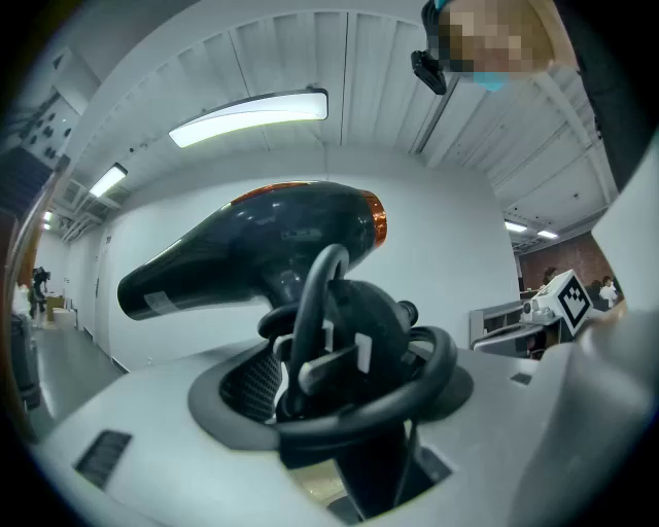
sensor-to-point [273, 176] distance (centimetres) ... 118.5
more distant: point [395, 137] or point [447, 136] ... point [395, 137]
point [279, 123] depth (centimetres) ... 101.7
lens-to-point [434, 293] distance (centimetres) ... 95.4
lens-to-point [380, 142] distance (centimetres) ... 121.1
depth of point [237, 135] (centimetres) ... 106.2
